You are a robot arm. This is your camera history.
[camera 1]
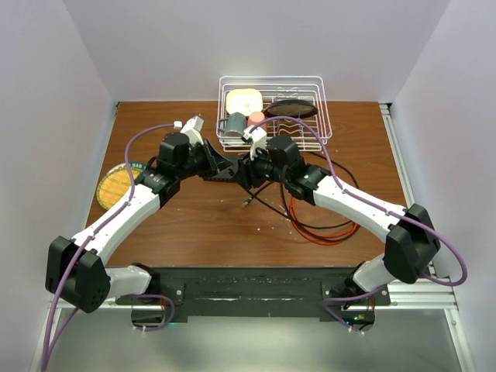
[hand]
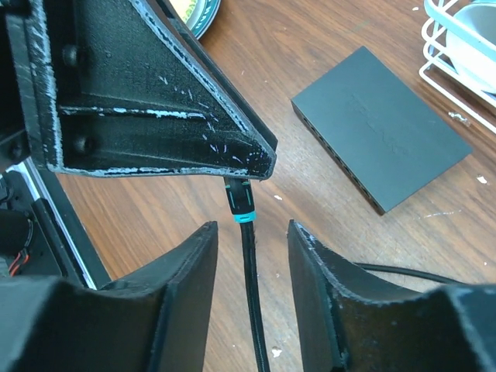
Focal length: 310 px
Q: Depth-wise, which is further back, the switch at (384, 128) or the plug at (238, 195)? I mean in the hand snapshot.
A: switch
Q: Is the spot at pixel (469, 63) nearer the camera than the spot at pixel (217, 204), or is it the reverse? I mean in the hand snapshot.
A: spot at pixel (469, 63)
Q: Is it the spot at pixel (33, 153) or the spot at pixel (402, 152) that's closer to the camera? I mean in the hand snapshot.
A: spot at pixel (33, 153)
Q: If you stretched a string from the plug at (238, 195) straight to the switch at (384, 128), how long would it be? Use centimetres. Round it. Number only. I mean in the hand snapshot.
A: 23
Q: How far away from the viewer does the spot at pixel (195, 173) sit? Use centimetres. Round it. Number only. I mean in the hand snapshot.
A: 12
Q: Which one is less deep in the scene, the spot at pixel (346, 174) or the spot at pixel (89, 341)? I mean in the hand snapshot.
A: spot at pixel (89, 341)
